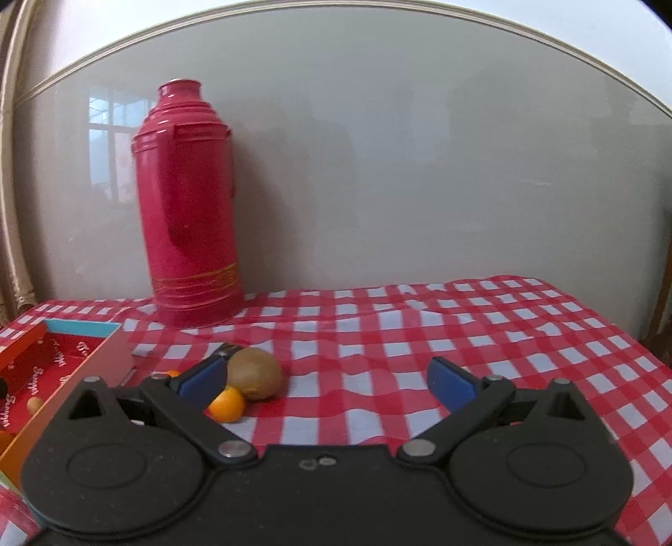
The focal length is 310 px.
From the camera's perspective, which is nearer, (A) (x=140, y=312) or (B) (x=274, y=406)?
(B) (x=274, y=406)

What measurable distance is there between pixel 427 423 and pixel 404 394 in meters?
0.043

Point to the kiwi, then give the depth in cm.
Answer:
(255, 373), 27.1 cm

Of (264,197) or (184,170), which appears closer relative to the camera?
(184,170)

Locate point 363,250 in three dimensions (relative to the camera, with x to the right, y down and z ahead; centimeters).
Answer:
(6.1, -6.1, 54.7)

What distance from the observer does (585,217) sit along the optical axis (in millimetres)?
525

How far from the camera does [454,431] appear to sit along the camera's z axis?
6.1 cm

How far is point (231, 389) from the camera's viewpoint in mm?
254

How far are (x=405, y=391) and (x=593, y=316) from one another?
0.372 meters

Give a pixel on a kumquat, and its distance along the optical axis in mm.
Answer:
(227, 404), 242 mm

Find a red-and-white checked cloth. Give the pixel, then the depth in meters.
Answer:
[420,336], 0.380 meters

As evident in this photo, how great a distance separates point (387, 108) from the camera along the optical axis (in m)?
0.467

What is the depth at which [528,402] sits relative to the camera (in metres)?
0.074

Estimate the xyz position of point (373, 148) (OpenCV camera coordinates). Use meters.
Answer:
(0.076, -0.230, 0.492)

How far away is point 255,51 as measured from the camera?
0.426m

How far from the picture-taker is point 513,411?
0.076 meters

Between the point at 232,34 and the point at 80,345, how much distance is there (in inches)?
22.33

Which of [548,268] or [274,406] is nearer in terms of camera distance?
[274,406]

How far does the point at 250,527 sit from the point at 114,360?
0.341 metres

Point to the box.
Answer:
(63,369)

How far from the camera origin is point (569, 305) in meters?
0.416
